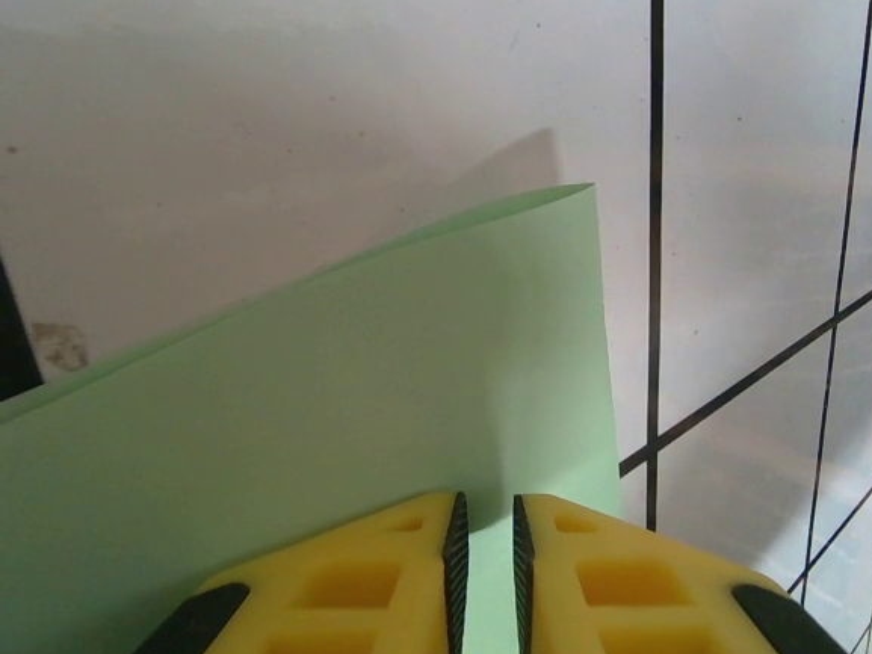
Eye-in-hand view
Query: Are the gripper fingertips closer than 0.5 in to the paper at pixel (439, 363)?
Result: No
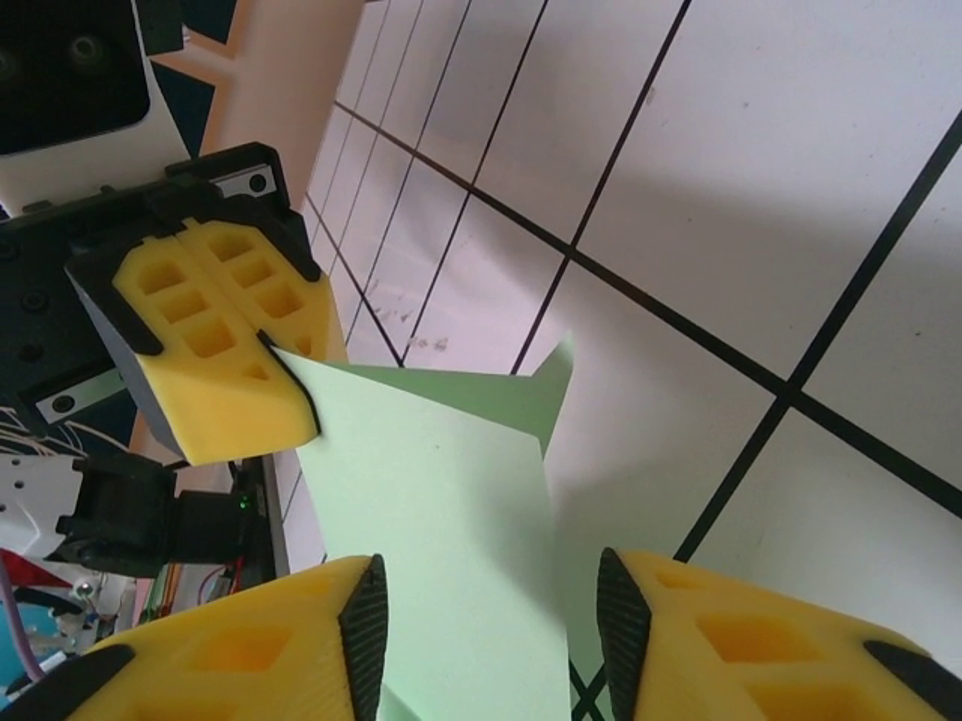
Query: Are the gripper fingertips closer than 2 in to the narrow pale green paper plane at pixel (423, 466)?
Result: Yes
